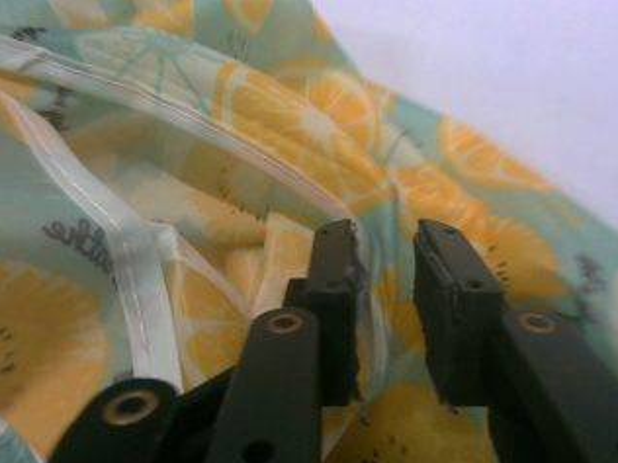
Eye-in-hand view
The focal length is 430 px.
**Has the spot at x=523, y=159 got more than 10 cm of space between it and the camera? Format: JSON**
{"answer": true}

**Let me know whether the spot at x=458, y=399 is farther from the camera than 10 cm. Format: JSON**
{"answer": false}

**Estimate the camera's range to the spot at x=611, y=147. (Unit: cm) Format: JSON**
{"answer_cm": 15}

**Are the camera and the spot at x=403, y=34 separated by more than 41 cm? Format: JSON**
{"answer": false}

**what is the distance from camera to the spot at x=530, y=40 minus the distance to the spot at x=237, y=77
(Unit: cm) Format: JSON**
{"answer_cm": 3}

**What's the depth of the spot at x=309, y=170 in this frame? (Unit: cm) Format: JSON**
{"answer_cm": 13}

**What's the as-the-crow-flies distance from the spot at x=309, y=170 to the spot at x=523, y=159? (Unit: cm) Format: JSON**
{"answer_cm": 9}

